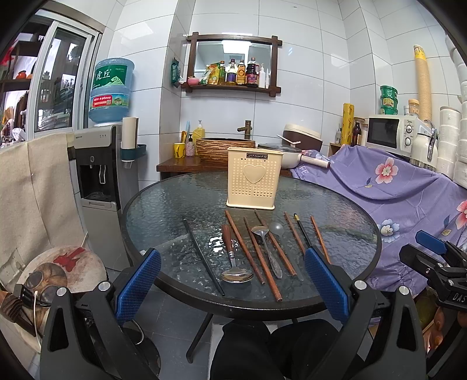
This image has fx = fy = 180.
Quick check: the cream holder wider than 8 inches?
no
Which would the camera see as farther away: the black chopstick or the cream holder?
the cream holder
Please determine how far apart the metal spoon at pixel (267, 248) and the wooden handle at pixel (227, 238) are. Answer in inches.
3.0 inches
